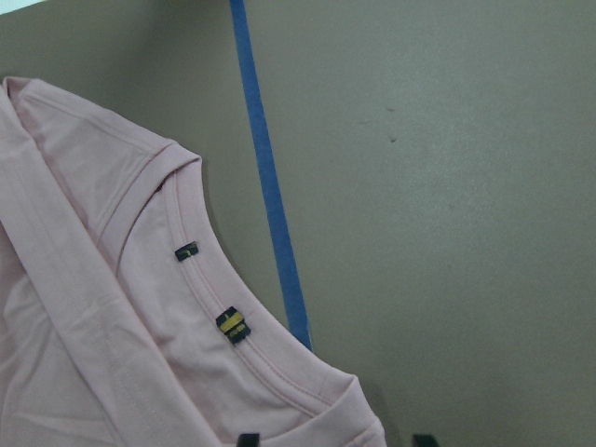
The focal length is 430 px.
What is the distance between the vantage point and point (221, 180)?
25.6 cm

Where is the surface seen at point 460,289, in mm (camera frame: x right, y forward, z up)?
(78, 207, -32)

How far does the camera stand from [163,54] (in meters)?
0.31

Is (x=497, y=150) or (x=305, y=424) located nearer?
(x=305, y=424)

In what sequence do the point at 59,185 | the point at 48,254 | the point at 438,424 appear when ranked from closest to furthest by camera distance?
the point at 438,424
the point at 48,254
the point at 59,185

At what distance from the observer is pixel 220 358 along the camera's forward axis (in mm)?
213

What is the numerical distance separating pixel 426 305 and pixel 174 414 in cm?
13.0

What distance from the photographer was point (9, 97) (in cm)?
31.8

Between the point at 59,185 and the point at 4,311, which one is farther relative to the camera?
the point at 59,185

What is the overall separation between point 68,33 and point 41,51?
25 mm

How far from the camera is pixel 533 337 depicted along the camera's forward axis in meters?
0.19

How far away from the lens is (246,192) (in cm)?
24.9

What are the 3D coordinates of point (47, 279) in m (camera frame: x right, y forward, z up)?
(-0.144, 0.246, -0.033)

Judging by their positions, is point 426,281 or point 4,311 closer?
point 426,281

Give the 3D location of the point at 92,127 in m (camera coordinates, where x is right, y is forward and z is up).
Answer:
(-0.139, 0.290, 0.064)

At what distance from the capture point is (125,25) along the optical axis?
325 millimetres

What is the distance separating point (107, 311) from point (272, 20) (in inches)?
8.58

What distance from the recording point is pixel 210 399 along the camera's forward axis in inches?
8.11

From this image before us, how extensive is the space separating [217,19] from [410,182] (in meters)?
0.19

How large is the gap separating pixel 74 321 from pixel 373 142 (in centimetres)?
19.2

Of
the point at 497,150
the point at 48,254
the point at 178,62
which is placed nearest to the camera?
the point at 497,150

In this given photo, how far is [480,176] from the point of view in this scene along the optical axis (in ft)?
0.75

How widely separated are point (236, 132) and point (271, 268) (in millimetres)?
93
